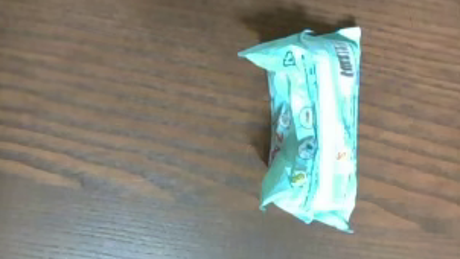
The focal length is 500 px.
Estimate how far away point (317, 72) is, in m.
0.281
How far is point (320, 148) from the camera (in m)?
0.279
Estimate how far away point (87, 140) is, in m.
0.313
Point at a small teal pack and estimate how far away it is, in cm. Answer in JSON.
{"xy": [309, 61], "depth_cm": 28.1}
